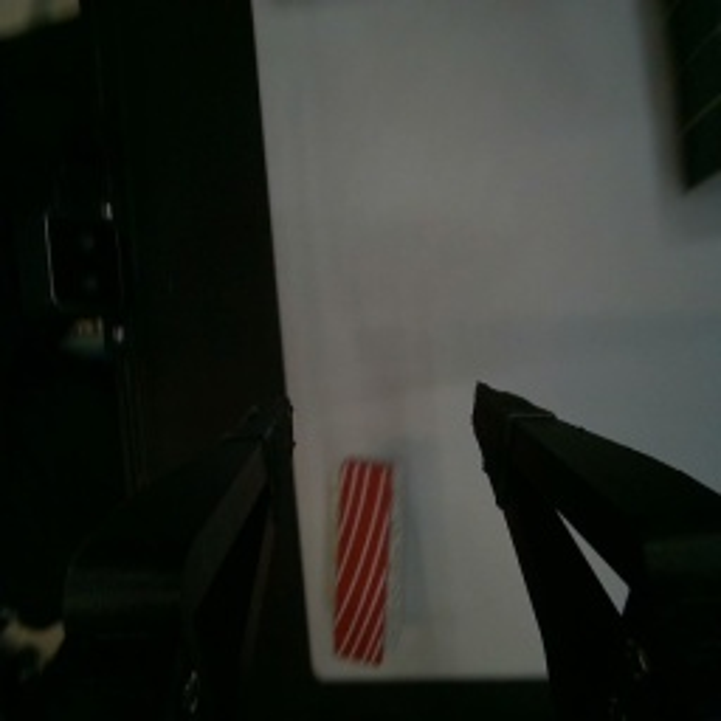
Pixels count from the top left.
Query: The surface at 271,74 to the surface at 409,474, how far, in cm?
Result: 18.3 cm
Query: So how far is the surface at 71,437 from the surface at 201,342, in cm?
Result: 10.2 cm
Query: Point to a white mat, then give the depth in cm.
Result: 426,226, 23.4 cm
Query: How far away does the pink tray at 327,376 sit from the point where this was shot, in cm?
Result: Not in view
